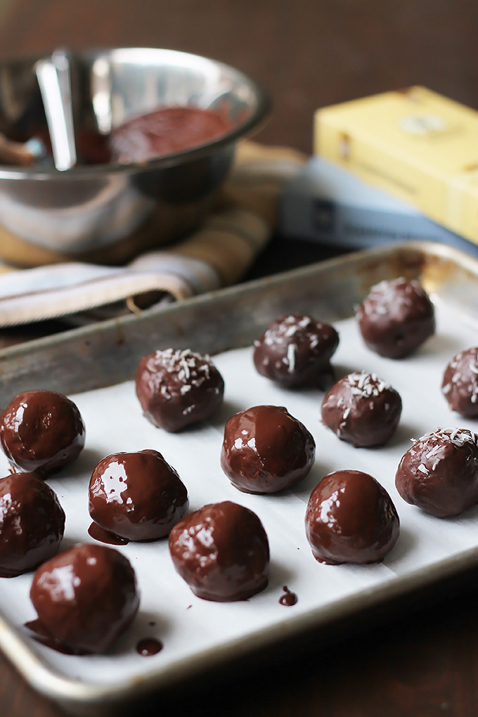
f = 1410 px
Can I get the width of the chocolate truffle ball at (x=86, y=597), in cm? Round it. around 3cm
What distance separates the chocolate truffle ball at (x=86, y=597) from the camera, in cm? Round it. around 47cm
